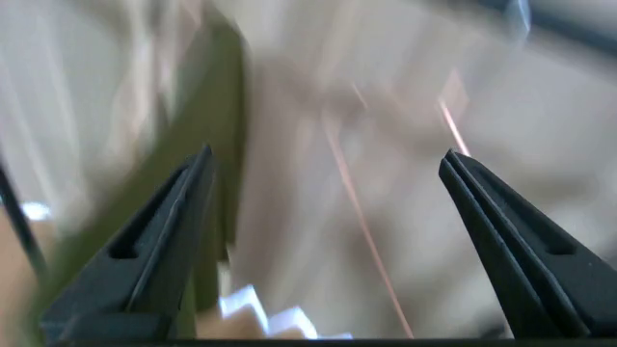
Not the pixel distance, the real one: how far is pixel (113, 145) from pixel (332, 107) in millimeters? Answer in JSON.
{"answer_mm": 542}
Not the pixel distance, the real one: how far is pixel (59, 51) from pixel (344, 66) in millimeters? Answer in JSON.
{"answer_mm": 549}
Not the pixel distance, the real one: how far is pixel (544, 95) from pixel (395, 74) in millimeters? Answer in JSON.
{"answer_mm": 239}
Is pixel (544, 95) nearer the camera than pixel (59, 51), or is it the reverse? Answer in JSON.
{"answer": "pixel (544, 95)"}
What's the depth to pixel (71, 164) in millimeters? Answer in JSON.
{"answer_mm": 801}
